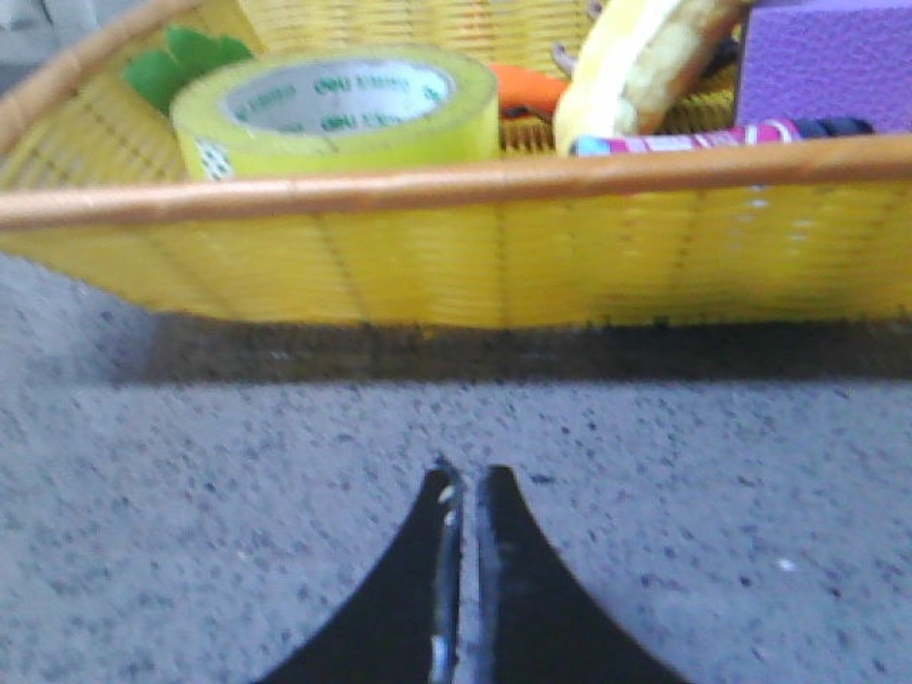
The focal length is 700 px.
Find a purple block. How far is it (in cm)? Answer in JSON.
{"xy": [821, 57], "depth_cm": 26.0}
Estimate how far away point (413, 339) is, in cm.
22.6
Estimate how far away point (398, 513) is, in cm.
17.2
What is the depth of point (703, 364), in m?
0.209
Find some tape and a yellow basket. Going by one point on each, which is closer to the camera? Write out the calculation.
Tape: pixel (365, 107), depth ~ 29.3 cm
Yellow basket: pixel (530, 238), depth ~ 17.2 cm
Comparison: 17.2 < 29.3
Answer: yellow basket
